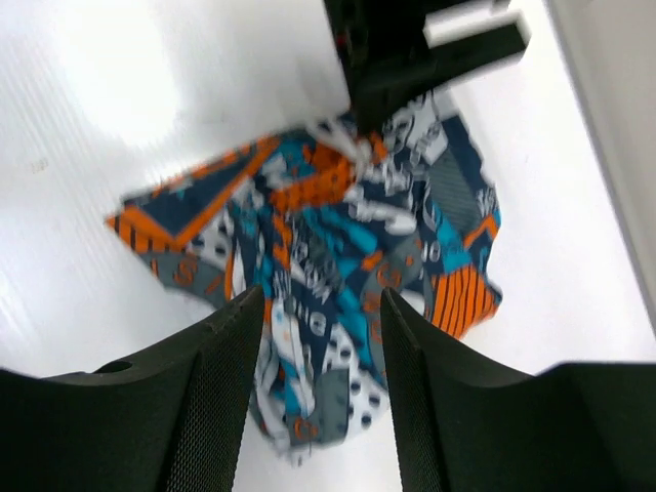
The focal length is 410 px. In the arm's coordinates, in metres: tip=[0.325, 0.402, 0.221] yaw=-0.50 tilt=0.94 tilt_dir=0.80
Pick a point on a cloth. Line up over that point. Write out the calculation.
Cloth: pixel (324, 214)
Spot straight below the gripper: (254, 271)
Gap right in the image ≈ 0.052 m
Gap up in the image ≈ 0.043 m
Image right, in the arm's axes = (cos(yaw), sin(yaw)) = (cos(-0.50), sin(-0.50)) = (0.878, -0.479)
Image up, in the arm's axes = (-sin(yaw), cos(yaw)) = (0.479, 0.878)
Move = gap right × image right + gap up × image up = 0.052 × (0.878, -0.479) + 0.043 × (0.479, 0.878) = (0.066, 0.013) m
Target = tip + move = (0.325, 0.402) + (0.066, 0.013) = (0.391, 0.415) m
Distance to move = √(0.066² + 0.013²) = 0.067 m
Lined up before moving (within 0.02 m)? 0.067 ≥ 0.02, so no
